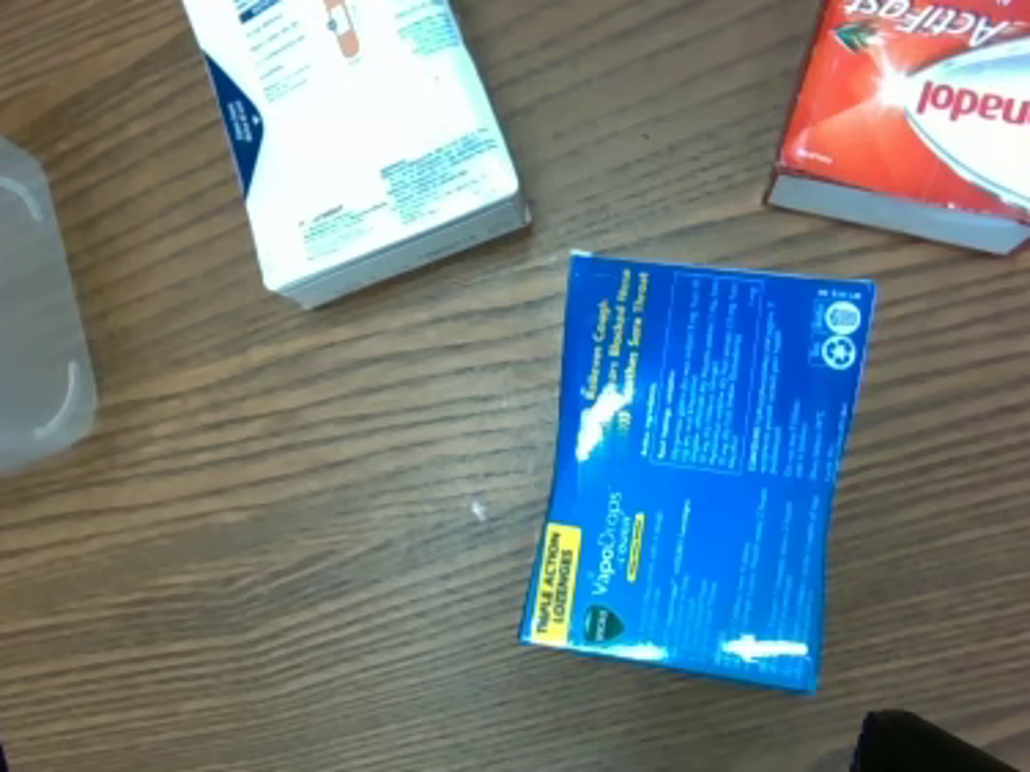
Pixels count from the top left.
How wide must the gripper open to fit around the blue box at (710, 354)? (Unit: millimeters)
72 millimeters

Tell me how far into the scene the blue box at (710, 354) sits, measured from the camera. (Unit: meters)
0.240 meters

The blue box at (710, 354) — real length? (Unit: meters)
0.108 meters

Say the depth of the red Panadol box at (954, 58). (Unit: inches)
9.1 inches

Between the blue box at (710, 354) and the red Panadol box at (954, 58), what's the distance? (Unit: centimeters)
9.9 centimeters

